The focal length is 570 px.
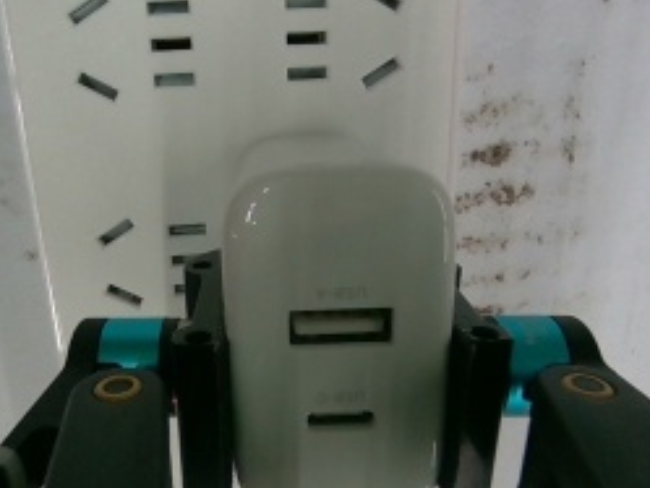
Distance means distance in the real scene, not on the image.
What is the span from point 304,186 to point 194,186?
0.047 m

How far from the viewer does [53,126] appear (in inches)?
4.05

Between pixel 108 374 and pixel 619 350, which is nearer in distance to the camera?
pixel 108 374

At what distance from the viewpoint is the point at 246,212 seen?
71mm

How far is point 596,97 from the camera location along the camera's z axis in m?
0.152

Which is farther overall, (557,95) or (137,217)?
(557,95)

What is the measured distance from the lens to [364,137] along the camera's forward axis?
0.115 metres

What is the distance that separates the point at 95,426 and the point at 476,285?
12.2cm

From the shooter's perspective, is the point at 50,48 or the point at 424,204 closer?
the point at 424,204

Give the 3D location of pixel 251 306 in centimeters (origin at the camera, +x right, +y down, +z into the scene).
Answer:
(-1.0, 0.8, 7.4)

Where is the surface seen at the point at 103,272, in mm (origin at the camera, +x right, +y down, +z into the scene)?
(-46, 6, 113)

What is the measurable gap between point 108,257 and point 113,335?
0.117ft

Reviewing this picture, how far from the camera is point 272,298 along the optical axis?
74 millimetres

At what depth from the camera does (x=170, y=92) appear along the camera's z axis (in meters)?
0.105

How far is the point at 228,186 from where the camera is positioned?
0.113 m

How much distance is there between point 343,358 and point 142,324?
31 millimetres

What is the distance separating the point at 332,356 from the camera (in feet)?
0.252

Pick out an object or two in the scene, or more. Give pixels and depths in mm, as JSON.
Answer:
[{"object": "white USB charger", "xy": [338, 364], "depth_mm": 77}]
